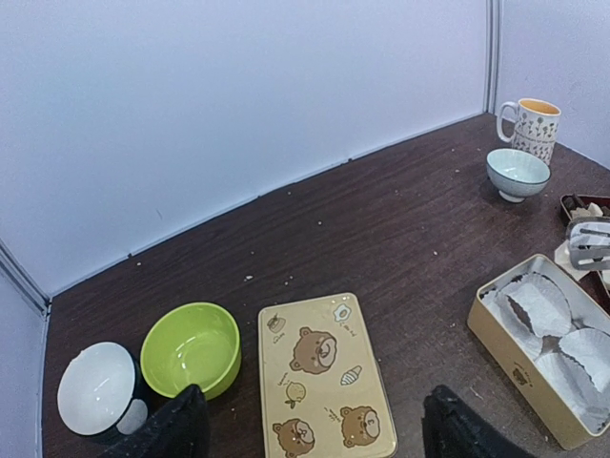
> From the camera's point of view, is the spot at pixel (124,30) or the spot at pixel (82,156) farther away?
spot at pixel (82,156)
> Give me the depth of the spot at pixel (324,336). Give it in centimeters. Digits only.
32.9
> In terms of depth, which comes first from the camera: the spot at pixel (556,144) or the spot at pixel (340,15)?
spot at pixel (340,15)
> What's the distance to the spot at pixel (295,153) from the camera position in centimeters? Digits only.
59.0
